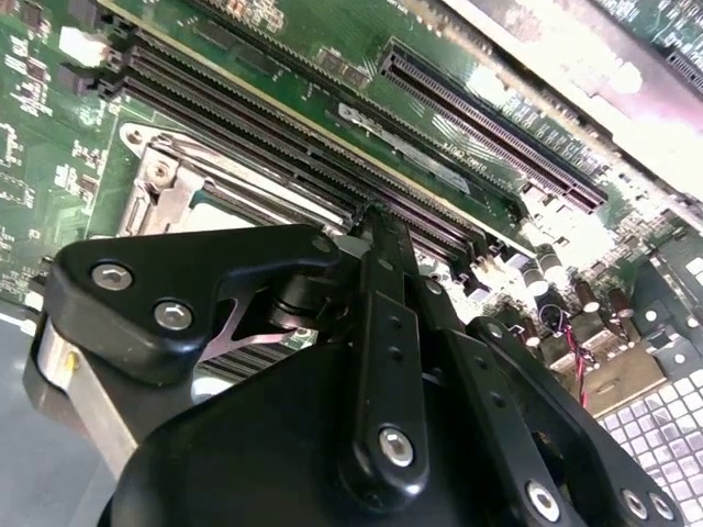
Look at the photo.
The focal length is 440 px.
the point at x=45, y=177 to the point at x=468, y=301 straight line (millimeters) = 178
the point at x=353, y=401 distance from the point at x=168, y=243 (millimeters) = 50
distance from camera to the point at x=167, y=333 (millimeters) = 70
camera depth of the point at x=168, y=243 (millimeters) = 90
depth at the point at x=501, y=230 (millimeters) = 133
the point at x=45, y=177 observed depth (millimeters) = 162
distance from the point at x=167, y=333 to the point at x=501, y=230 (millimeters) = 101
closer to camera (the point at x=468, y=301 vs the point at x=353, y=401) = point at x=353, y=401
